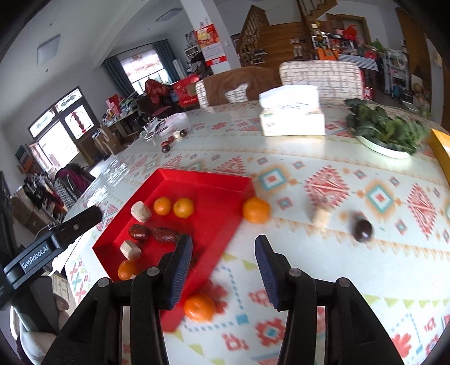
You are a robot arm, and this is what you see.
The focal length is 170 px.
Tell me how wide the small orange near 255,209 is. Give it in centimeters. Number only.
Answer:
3.6
What distance separates the red tray near 218,195 from the camera, in centimeters? Number only.
Answer:
29.1
